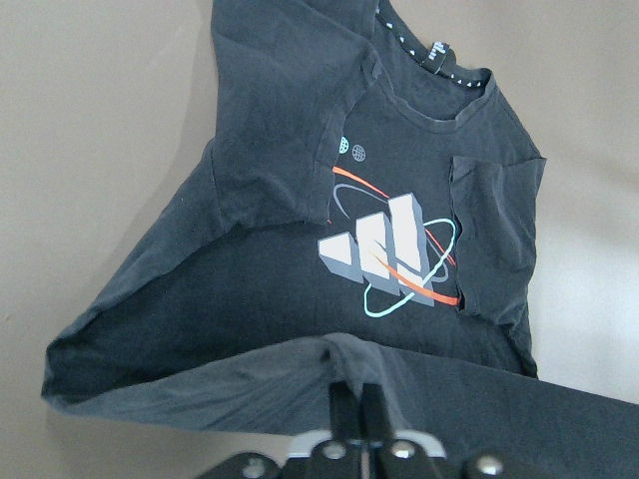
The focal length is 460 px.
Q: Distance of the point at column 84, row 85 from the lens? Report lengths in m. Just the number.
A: 0.342
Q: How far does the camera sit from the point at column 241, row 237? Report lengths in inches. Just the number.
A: 15.7
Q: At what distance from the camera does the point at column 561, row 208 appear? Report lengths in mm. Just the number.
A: 690
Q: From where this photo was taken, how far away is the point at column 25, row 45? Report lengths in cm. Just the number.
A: 32.3
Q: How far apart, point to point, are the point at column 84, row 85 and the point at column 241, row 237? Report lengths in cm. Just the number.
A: 16.5
